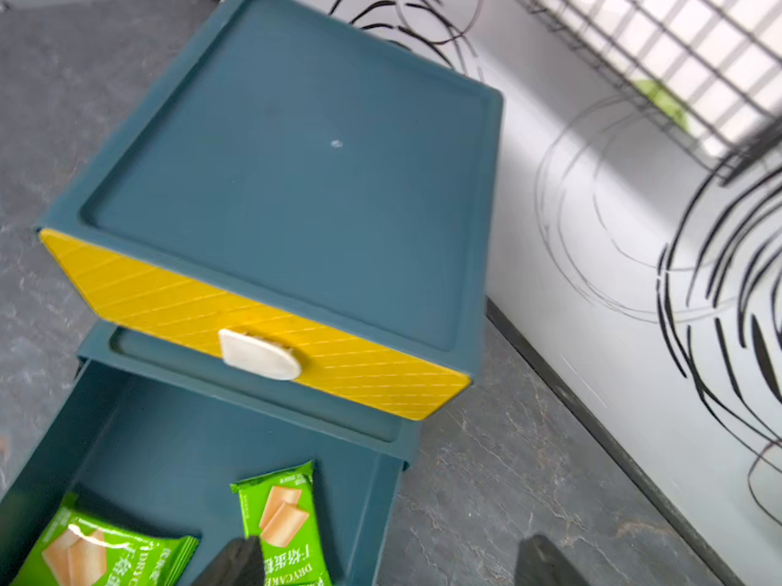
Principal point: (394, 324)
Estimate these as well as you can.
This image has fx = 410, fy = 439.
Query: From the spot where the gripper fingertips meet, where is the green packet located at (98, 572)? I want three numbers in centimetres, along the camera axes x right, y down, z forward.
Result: [-16.4, 8.0, 13.5]
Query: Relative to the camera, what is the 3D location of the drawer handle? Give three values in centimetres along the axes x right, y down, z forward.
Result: [-6.1, 1.4, 18.8]
